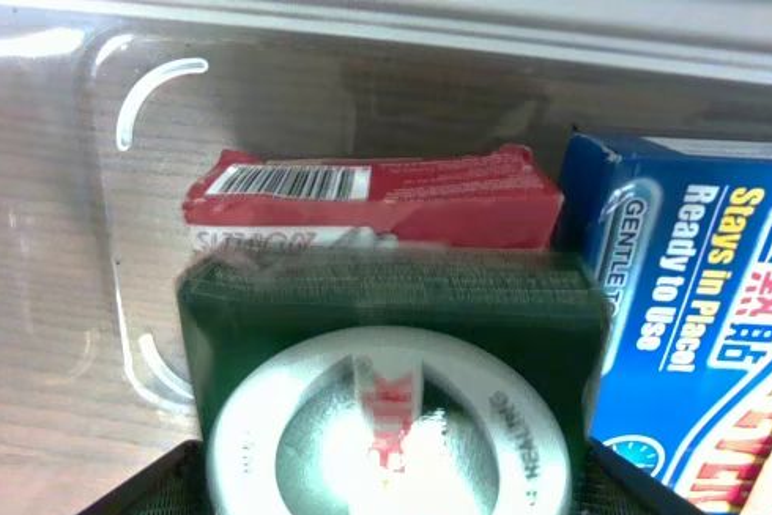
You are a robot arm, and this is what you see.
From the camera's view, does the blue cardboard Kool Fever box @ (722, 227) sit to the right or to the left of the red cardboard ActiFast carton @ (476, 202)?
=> right
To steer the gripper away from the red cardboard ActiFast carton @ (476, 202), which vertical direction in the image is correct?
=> down
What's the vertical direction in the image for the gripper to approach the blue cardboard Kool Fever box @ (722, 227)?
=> up
